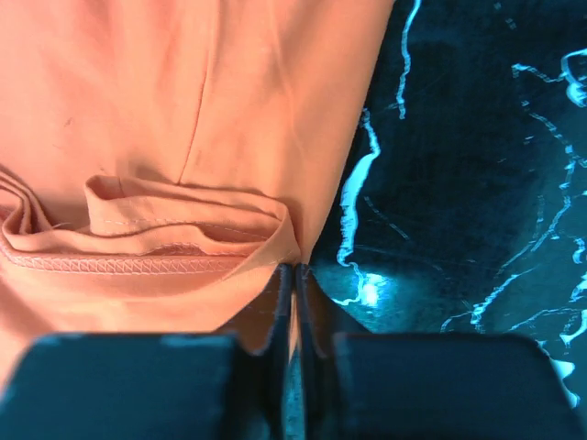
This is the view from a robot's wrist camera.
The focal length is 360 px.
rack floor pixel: rack floor not found
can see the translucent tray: no
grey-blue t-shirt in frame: no
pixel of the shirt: column 165, row 110
